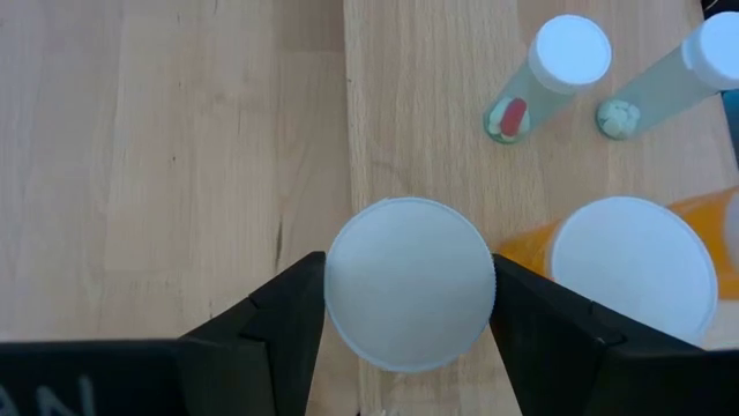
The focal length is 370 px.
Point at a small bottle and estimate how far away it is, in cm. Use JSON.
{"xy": [566, 65], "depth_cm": 12.5}
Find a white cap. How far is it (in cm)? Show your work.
Pixel: (409, 261)
Edges: (409, 198), (409, 371)
Size in the image = 371 - 198 = 173 px
Real size ≈ 4.4 cm
Distance = focal length · real size / size in the image = 370 · 4.4 / 173 = 9.4 cm
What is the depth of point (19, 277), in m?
0.20
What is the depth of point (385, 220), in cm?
10.2
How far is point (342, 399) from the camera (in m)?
0.20
